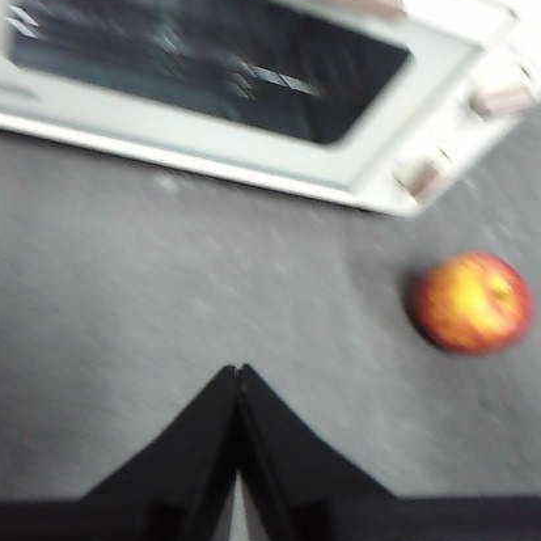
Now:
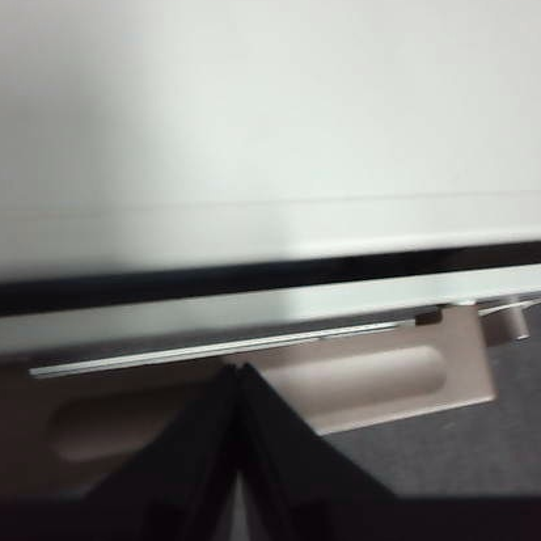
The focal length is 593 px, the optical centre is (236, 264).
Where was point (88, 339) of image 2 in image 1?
out of view
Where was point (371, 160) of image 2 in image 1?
out of view
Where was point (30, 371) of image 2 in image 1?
out of view
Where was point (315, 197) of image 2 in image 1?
out of view
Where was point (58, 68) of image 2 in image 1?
out of view
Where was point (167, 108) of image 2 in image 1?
out of view
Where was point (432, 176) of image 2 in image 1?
out of view
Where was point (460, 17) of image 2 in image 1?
out of view
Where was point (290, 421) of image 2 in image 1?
on the gripper
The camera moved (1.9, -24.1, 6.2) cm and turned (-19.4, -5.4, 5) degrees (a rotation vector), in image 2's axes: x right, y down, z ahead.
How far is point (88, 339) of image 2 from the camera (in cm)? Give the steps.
Same point in image 1: out of view, so can't triangulate
Depth ~ 11.5 cm
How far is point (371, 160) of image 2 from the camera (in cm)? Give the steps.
Same point in image 1: out of view, so can't triangulate
Depth ~ 14.5 cm
